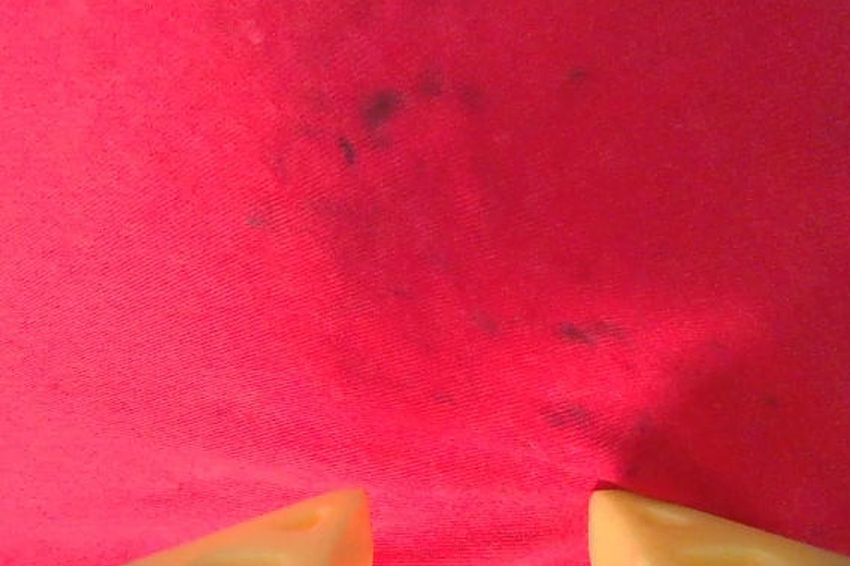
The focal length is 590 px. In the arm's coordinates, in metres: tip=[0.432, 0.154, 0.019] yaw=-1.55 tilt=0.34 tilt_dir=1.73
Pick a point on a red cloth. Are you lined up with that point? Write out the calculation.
Red cloth: pixel (472, 229)
Where the gripper would land: (490, 494)
Error right in the image: about -0.003 m
Error up in the image: about 0.046 m
Image right, in the arm's axes = (cos(yaw), sin(yaw)) = (cos(-1.55), sin(-1.55)) = (0.021, -1.000)
Image up, in the arm's axes = (-sin(yaw), cos(yaw)) = (1.000, 0.021)
Move = error right * image right + error up * image up = -0.003 * (0.021, -1.000) + 0.046 * (1.000, 0.021) = (0.046, 0.004) m
New position = tip + move = (0.432, 0.154) + (0.046, 0.004) = (0.478, 0.158) m
Distance to move = sqrt(0.046^2 + 0.004^2) = 0.046 m
Lined up (within 0.02 m)? 0.046 >= 0.02, so no
